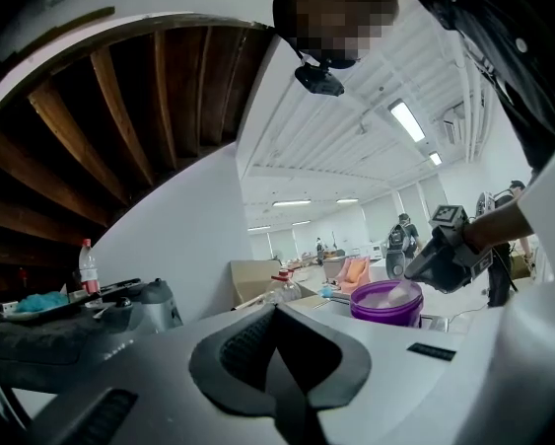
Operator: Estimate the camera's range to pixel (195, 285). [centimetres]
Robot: 119.8 centimetres
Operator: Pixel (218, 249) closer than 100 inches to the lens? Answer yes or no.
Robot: Yes
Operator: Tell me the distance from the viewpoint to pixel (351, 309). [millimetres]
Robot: 280 millimetres
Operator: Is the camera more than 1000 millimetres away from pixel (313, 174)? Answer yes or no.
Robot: Yes
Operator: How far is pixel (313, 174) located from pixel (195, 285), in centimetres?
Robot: 299.7 centimetres
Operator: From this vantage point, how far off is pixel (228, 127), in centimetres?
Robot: 147.7 centimetres
